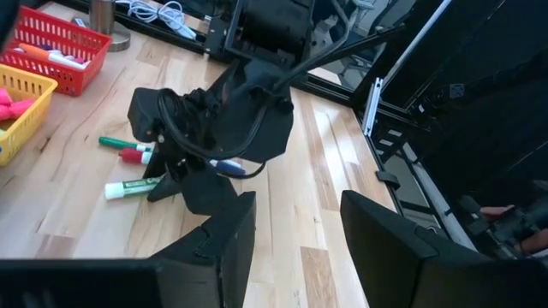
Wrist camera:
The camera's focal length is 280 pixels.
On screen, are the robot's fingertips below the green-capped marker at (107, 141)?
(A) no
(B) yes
B
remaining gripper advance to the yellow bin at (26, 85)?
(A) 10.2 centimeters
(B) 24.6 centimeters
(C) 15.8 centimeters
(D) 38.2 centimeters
B
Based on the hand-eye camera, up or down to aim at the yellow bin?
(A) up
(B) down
A
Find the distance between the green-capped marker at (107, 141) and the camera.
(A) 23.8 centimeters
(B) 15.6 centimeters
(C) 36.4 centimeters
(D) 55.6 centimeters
C
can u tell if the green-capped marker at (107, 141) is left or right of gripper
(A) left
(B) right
A
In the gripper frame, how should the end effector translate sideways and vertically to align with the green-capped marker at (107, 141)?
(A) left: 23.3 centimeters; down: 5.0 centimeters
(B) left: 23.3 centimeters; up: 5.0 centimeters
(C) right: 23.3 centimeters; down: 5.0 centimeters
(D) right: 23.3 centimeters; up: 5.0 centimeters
A
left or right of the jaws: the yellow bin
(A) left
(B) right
A
